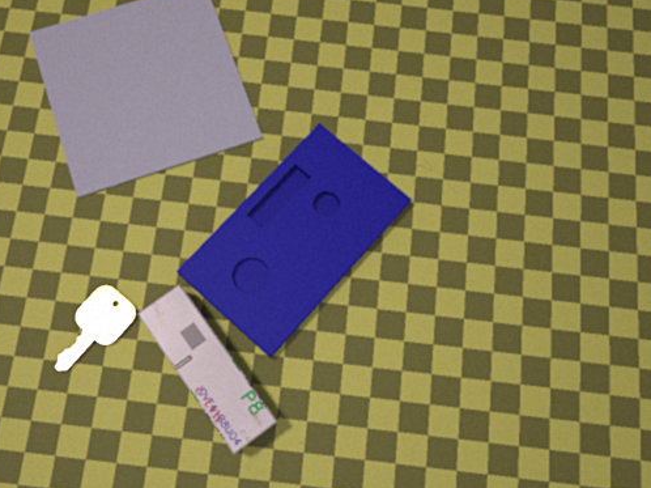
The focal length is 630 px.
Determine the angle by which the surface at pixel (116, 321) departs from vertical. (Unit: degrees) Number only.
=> 90
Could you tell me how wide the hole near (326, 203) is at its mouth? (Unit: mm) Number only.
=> 14
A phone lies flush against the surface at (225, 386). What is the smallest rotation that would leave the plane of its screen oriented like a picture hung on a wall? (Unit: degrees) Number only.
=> 90
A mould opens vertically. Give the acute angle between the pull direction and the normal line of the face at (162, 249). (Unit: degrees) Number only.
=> 0
